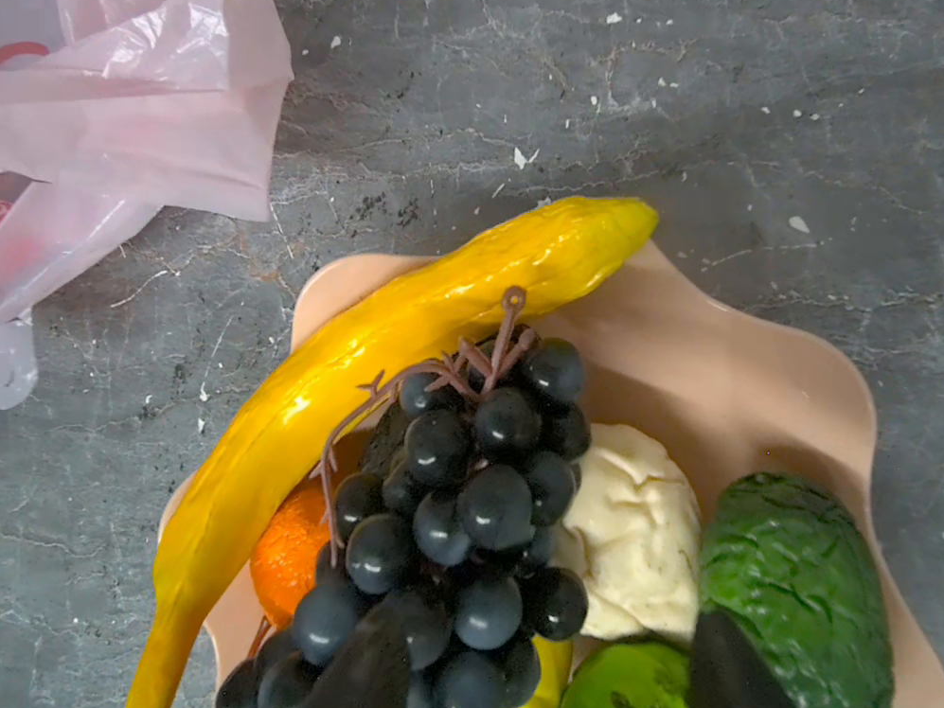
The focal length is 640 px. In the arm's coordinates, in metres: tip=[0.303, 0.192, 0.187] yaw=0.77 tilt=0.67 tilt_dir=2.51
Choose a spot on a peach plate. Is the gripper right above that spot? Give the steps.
Peach plate: pixel (732, 385)
Spot straight below the gripper: (592, 513)
Error right in the image ≈ 0.050 m
Error up in the image ≈ 0.038 m
Image right, in the arm's axes = (cos(yaw), sin(yaw)) = (cos(0.77), sin(0.77)) = (0.718, 0.696)
Image up, in the arm's axes = (-sin(yaw), cos(yaw)) = (-0.696, 0.718)
Move = error right × image right + error up × image up = 0.050 × (0.718, 0.696) + 0.038 × (-0.696, 0.718) = (0.009, 0.062) m
New position = tip + move = (0.303, 0.192) + (0.009, 0.062) = (0.312, 0.254) m
Length of the move = √(0.009² + 0.062²) = 0.063 m
Lined up (within 0.02 m)? 0.063 ≥ 0.02, so no
